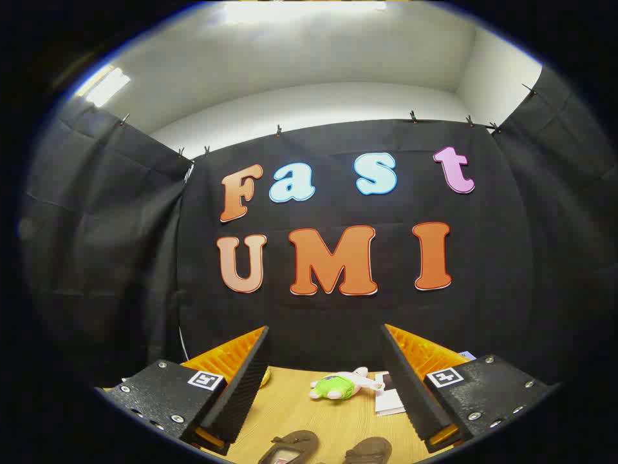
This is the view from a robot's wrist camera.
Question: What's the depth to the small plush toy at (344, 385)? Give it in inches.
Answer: 16.4 inches.

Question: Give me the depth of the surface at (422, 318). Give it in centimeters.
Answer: Somewhere near 65.6 centimeters.

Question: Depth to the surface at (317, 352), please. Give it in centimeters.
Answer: About 74.4 centimeters.

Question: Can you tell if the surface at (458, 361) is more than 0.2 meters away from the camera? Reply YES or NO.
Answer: NO

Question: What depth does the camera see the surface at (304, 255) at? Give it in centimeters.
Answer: 88.0 centimeters.

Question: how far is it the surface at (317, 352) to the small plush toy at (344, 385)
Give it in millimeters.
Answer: roughly 348 millimeters

